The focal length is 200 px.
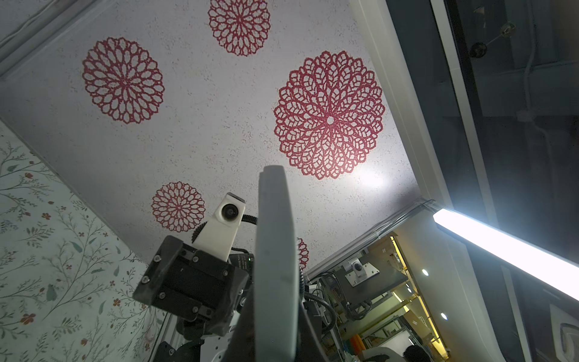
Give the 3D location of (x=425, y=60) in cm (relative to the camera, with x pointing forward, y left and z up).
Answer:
(208.6, -157.8, 114.9)

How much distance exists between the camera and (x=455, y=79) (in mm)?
1604

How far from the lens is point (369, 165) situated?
748 mm

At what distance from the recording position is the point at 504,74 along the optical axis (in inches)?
66.54

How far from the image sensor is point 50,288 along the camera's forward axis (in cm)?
40.7

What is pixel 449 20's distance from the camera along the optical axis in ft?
4.620

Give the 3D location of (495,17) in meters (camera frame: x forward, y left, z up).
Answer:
(1.635, -1.797, 1.213)

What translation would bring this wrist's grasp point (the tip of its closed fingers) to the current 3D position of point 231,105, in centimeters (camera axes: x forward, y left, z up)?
(53.4, 12.5, 26.5)

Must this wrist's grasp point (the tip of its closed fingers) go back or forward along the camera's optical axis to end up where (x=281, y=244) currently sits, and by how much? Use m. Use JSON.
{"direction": "back", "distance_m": 0.030}

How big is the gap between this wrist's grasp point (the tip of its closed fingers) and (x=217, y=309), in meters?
0.165

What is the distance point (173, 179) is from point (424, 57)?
2.637 m

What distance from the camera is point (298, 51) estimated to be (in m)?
0.615

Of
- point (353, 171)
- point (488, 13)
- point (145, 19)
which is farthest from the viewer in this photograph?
point (488, 13)

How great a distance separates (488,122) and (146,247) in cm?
260.3

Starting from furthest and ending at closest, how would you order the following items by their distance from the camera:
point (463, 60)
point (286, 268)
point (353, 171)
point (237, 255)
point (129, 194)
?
point (463, 60), point (353, 171), point (129, 194), point (237, 255), point (286, 268)

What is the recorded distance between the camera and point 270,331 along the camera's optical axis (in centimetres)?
5.6

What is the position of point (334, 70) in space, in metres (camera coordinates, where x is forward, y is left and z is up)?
(0.643, -0.199, 0.324)

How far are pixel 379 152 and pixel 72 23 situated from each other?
96.5 centimetres

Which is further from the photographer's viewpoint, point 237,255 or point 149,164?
point 149,164

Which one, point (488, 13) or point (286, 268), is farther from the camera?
point (488, 13)

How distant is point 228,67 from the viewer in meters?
0.600

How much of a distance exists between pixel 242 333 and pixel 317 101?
2.226 feet

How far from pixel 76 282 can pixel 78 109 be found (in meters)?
0.437

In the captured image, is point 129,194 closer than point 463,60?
Yes

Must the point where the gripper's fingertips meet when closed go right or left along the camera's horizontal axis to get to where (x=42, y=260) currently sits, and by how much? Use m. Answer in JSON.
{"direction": "left", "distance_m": 0.476}

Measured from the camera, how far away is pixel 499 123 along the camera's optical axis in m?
1.756

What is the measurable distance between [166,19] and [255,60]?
25.3 centimetres
